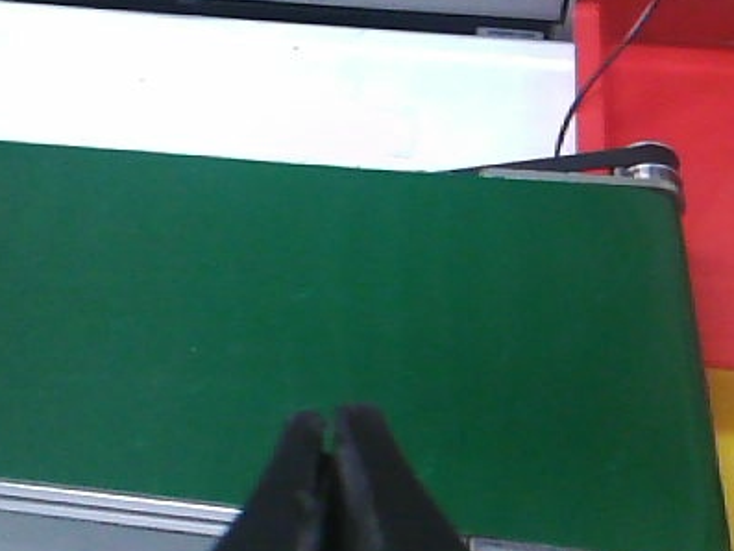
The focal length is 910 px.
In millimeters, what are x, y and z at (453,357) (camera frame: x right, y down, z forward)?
(30, 28, 314)

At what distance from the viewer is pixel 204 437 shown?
29.5cm

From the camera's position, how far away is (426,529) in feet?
0.282

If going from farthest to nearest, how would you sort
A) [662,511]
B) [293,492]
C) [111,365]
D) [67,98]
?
[67,98] → [111,365] → [662,511] → [293,492]

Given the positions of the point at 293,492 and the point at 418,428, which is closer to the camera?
the point at 293,492

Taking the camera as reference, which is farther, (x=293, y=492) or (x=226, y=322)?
(x=226, y=322)

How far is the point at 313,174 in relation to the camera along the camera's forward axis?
365 mm

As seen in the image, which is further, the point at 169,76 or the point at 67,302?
the point at 169,76

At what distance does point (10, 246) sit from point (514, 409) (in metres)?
0.197

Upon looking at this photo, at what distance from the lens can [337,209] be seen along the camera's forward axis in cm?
35.4

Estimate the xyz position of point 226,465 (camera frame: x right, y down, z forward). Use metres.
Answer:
(-0.045, 0.060, 0.290)

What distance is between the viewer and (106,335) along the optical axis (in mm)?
319

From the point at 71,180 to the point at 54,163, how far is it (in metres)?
0.013

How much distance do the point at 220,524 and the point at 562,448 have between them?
10.9 cm

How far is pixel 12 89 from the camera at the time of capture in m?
0.509

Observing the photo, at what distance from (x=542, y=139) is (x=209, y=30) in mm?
211

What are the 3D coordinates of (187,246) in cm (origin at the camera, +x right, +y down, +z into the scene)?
(-6.8, -1.1, 34.3)

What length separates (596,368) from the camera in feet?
1.022

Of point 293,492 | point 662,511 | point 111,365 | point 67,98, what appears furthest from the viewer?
point 67,98

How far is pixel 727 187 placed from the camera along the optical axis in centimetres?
45.4

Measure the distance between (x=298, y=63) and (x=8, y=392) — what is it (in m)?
0.282

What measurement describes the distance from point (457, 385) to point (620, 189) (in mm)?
111

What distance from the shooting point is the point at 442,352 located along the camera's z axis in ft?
1.036
